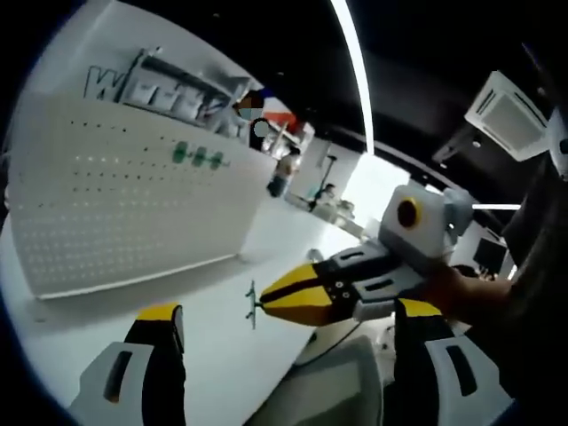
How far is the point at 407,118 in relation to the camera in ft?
8.125

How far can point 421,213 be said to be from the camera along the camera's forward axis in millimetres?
122

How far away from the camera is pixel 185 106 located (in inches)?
67.69

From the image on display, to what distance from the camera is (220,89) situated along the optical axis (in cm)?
204.0

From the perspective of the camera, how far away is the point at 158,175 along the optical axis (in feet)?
0.959

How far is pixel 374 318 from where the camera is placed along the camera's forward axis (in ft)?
0.371

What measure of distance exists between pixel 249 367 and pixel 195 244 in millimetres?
341

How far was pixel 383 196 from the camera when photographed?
477.9 cm

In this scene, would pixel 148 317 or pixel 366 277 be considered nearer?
pixel 148 317

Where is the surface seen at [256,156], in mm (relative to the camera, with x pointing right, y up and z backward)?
(-85, 172, -515)

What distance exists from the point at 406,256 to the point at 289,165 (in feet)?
10.640

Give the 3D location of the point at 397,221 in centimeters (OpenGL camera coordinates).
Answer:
(9.8, -0.4, -14.7)

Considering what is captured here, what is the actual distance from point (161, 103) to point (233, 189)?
197.3 centimetres

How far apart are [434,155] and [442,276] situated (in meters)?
4.570

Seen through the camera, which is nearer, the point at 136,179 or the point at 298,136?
the point at 136,179

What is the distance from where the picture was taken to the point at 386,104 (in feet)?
7.963

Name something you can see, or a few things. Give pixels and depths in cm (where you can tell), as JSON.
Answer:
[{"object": "small dark hook assembly", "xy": [253, 304]}, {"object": "mounting plate", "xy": [132, 195], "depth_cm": 26.0}]

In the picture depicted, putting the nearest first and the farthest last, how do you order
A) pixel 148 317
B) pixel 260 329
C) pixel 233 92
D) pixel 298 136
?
pixel 148 317, pixel 260 329, pixel 233 92, pixel 298 136
